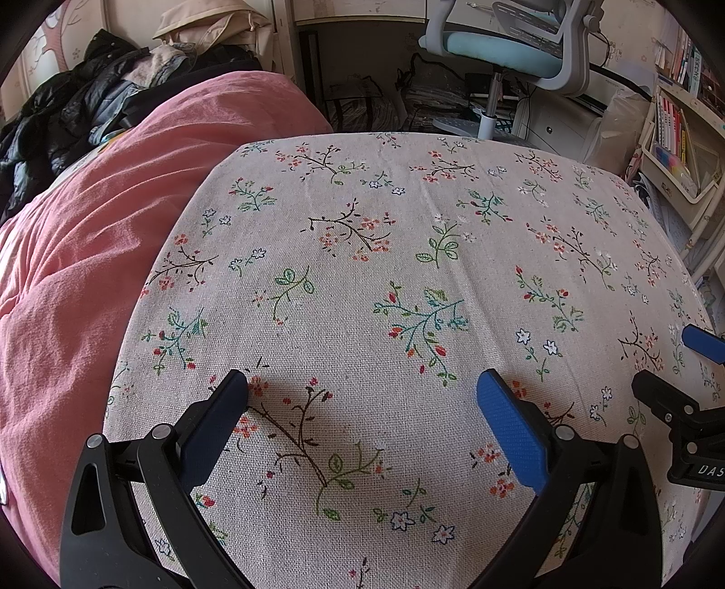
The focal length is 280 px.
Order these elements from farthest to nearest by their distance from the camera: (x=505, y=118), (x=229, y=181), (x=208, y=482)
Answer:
(x=505, y=118), (x=229, y=181), (x=208, y=482)

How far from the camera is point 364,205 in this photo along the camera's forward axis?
172 millimetres

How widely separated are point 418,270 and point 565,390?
0.10 meters

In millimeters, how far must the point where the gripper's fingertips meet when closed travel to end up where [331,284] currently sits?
43

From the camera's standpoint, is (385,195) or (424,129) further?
(424,129)

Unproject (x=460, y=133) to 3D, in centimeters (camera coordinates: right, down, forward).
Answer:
(33.5, -54.0, 78.4)

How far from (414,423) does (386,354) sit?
3.2 centimetres

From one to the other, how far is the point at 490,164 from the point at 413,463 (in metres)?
0.23

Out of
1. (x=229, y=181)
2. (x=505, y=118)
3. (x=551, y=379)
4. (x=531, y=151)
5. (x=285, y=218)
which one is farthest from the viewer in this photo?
(x=505, y=118)

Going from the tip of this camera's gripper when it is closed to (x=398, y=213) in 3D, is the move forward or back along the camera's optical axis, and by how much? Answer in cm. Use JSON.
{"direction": "forward", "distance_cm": 3.7}

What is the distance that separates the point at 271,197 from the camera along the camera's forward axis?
0.18 m

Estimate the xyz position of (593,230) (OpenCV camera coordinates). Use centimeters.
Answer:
(19.0, -5.2, 16.4)

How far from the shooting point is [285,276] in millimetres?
140

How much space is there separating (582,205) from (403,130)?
1.06 m

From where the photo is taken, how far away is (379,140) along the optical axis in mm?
221

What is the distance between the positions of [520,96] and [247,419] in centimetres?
127.4

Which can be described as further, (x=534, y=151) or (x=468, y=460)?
(x=534, y=151)

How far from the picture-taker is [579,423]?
0.09m

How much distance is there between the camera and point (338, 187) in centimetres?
18.4

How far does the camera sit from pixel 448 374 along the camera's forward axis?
0.363 feet

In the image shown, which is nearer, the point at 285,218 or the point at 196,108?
the point at 285,218

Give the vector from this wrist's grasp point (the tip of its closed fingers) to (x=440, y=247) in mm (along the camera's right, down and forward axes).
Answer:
(45, -61, 21)

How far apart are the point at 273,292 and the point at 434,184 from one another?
0.14 meters

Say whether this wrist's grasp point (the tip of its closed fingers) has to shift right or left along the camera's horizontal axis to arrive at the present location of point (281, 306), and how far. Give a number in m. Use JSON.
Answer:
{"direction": "left", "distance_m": 0.038}

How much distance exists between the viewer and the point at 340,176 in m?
0.19

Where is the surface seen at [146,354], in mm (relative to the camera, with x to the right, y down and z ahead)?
(-109, 31, 109)

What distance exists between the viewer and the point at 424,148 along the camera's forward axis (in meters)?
0.21
